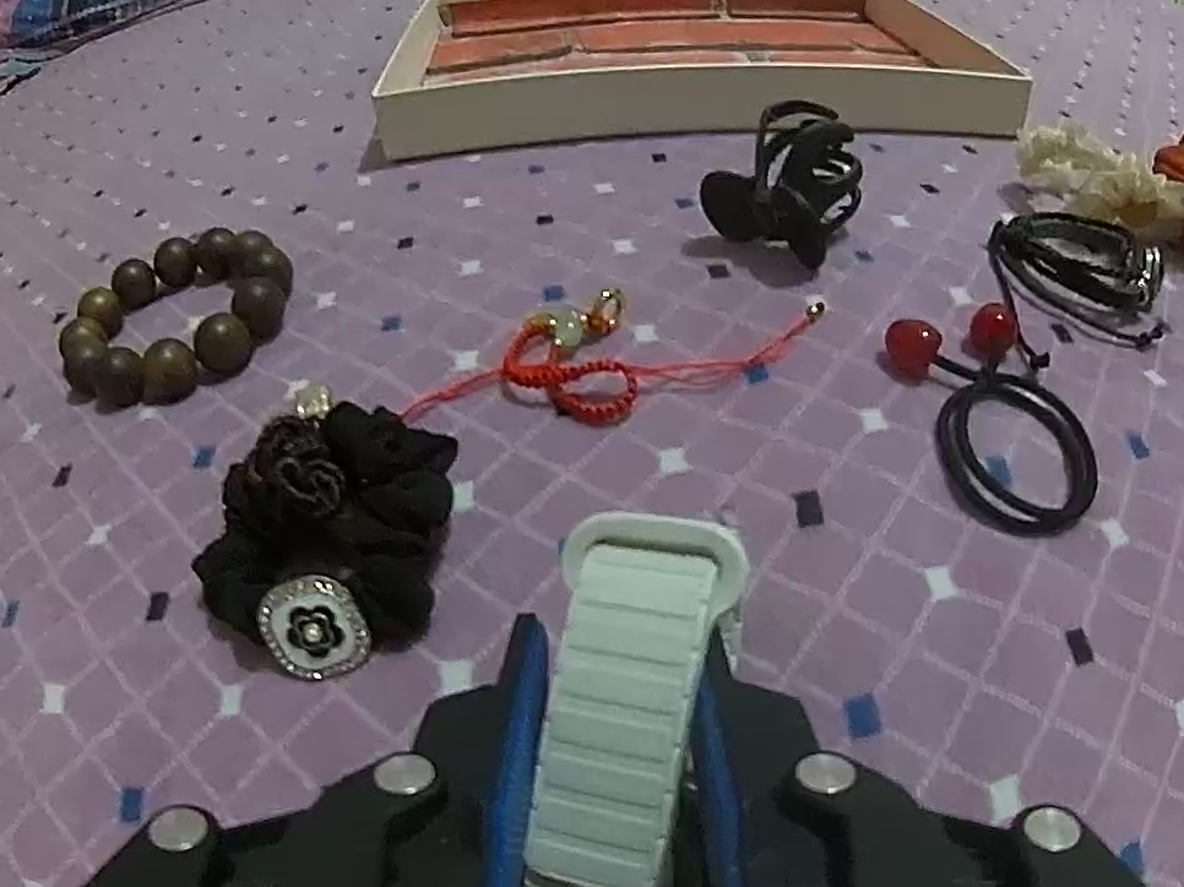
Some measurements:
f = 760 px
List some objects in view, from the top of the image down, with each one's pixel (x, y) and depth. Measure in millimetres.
black hair tie: [803, 189], 229 mm
black hair tie: [1098, 276], 211 mm
red string bracelet: [536, 359], 215 mm
brown bead bracelet: [168, 371], 208 mm
black cord bracelet: [967, 474], 171 mm
black flower scrunchie: [354, 495], 156 mm

